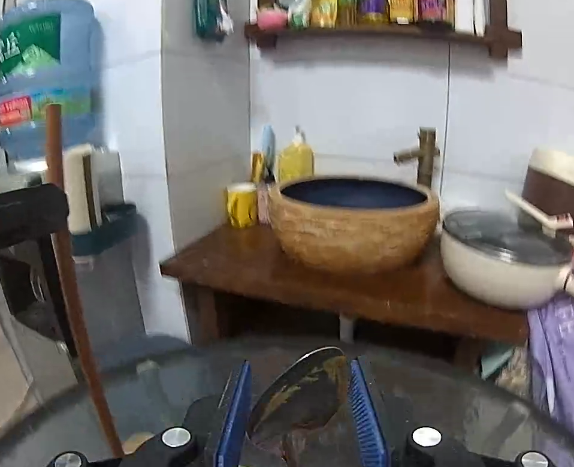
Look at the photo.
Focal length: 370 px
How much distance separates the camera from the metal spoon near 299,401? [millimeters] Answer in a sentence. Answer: Measured from the camera, the metal spoon near 299,401 is 115 millimeters away.
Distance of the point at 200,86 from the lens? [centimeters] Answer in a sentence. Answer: The z-distance from the camera to the point at 200,86 is 88 centimeters.
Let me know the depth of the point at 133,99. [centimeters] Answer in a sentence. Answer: Looking through the camera, the point at 133,99 is about 79 centimeters away.
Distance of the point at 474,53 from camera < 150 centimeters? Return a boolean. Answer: True
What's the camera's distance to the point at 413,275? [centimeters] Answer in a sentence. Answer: Looking through the camera, the point at 413,275 is about 73 centimeters away.
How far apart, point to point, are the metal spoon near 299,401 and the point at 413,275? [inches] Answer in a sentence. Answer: As the crow flies, the metal spoon near 299,401 to the point at 413,275 is 26 inches.
